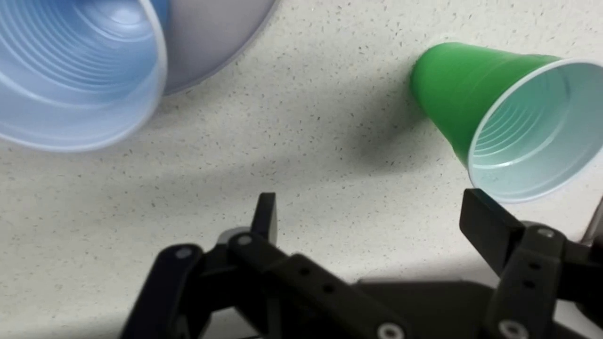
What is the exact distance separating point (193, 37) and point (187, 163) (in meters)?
0.107

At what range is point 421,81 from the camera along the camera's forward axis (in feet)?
0.883

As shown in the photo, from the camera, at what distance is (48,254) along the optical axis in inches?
12.57

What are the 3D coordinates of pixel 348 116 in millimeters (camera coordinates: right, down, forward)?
(38, -43, 299)

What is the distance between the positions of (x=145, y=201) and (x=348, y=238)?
20.8 cm

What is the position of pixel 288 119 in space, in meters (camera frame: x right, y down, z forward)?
(-0.014, -0.039, 0.291)

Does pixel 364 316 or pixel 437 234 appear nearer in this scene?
pixel 364 316

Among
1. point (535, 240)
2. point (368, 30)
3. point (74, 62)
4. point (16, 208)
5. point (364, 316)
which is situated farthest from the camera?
point (16, 208)

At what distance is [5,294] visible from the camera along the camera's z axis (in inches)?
13.17

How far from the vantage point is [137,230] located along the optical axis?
1.059ft

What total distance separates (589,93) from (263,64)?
21.1 cm

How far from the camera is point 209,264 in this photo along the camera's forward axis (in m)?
0.108

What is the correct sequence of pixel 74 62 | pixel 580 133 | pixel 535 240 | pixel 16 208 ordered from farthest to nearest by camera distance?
pixel 16 208
pixel 580 133
pixel 74 62
pixel 535 240

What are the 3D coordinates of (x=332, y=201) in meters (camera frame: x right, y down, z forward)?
(0.028, 0.036, 0.345)

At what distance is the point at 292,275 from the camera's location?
88 mm

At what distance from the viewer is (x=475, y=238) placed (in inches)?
5.90

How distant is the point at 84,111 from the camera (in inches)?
6.59

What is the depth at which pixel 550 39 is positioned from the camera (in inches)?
11.57

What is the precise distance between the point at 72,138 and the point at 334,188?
0.230 m

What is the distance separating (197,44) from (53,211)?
0.197 m

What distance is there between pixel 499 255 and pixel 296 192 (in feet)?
0.715

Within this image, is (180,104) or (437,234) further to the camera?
(437,234)

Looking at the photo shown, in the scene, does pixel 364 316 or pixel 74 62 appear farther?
pixel 74 62
